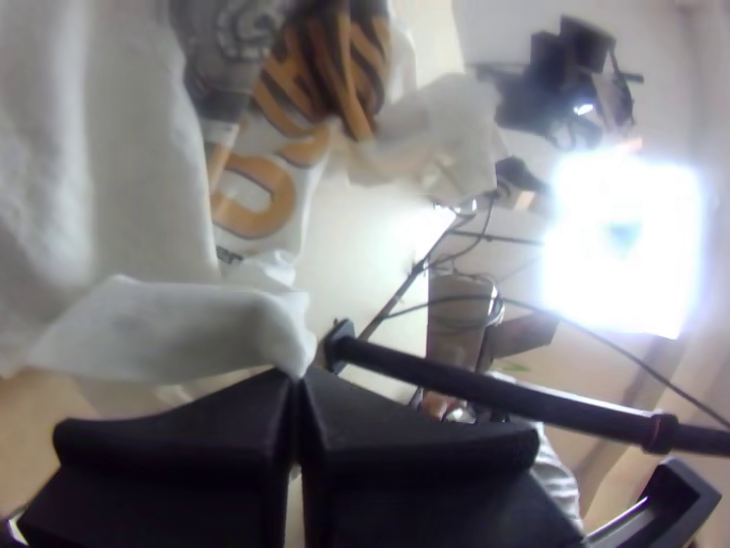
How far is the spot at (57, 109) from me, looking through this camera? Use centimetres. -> 8.8 cm
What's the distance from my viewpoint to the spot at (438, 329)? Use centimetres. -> 107.2 cm
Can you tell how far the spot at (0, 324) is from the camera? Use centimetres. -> 8.3 cm
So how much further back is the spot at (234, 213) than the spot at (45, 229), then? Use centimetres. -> 10.2 cm
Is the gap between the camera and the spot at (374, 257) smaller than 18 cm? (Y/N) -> N
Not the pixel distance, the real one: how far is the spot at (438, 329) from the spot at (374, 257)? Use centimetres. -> 74.3 cm
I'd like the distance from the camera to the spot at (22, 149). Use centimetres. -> 8.0 cm
